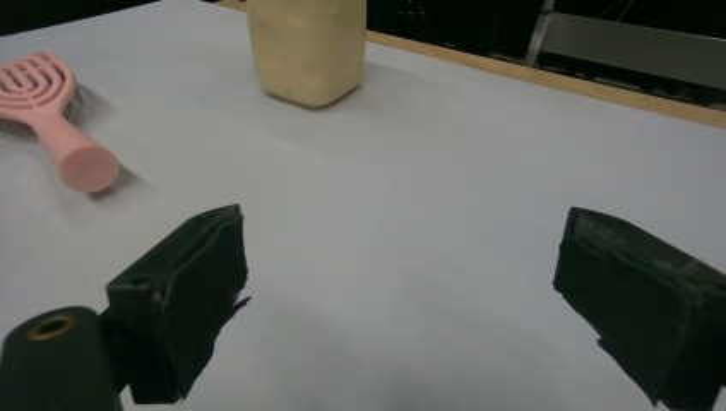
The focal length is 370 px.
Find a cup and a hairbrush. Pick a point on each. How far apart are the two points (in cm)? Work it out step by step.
Cup: at (307, 47), depth ≈ 29.2 cm
Hairbrush: at (52, 103), depth ≈ 28.0 cm
Gap in the image plane ≈ 19.8 cm
Depth gap = 29.2 - 28.0 = 1.2 cm
Total distance = sqrt(gap in the image plane^2 + depth gap^2) = sqrt(19.8^2 + 1.2^2) = 19.8 cm
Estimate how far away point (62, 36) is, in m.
0.463
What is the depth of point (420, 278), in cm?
19.9
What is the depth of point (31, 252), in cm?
20.7
